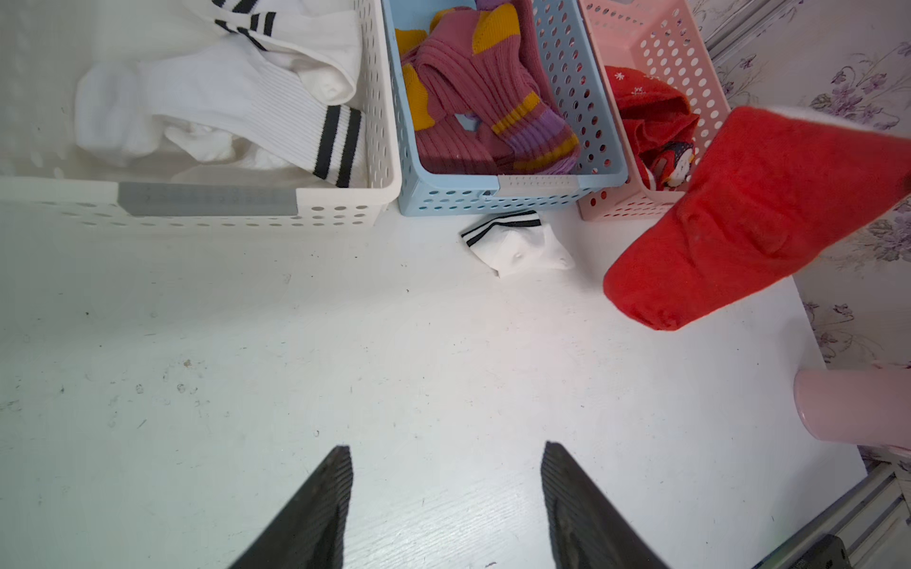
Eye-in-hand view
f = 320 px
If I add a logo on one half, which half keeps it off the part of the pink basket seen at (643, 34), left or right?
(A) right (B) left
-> B
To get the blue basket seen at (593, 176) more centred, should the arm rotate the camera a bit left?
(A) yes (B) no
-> B
